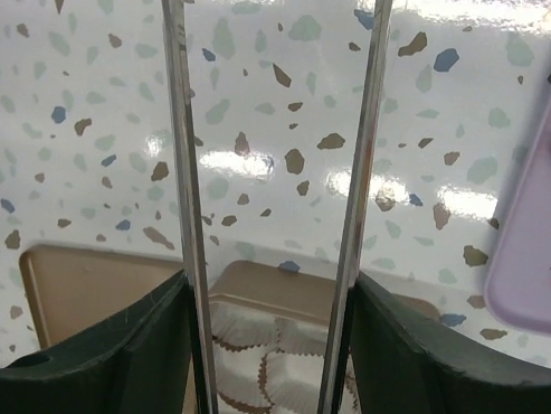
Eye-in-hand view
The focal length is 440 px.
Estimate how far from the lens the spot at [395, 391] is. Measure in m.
0.086

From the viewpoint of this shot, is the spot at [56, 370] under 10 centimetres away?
yep

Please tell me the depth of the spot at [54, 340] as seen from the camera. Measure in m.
0.455

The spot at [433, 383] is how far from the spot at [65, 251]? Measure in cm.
40.4

